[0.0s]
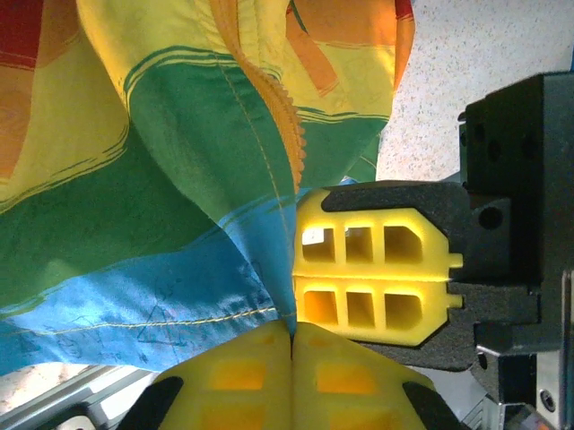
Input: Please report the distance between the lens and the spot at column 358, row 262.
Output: 9.8 centimeters
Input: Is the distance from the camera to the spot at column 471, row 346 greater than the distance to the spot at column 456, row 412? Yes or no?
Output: no
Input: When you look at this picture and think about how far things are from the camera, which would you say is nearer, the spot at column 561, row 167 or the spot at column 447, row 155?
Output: the spot at column 561, row 167
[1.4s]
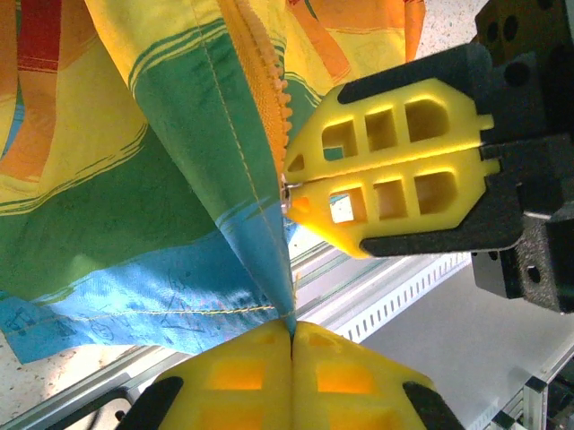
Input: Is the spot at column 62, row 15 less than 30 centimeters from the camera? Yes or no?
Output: yes
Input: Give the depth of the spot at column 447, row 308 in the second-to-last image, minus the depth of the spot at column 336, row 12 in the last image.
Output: -17.9 centimeters
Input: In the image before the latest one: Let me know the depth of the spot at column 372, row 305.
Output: 9.9 centimeters
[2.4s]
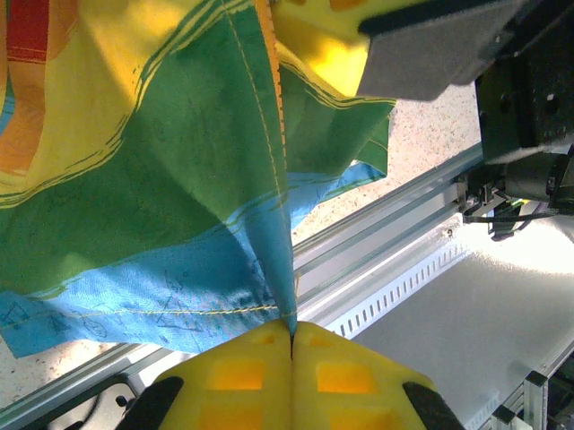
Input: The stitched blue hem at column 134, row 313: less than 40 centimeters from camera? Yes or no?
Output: yes
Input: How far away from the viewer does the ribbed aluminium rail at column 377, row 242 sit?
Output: 38.1 centimeters
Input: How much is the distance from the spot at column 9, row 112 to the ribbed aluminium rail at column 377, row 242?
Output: 32.7 centimeters
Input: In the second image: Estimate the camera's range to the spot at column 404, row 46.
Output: 30.3 centimeters
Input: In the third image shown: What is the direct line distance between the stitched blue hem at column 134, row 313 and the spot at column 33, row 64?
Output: 15.8 centimeters
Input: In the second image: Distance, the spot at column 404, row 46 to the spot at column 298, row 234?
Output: 19.0 centimeters
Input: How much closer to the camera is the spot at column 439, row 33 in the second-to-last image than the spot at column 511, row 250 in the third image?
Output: 18.7 centimeters
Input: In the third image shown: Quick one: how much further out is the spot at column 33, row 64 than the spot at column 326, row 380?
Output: 11.8 centimeters
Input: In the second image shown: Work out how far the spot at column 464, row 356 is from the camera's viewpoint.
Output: 53.2 centimeters
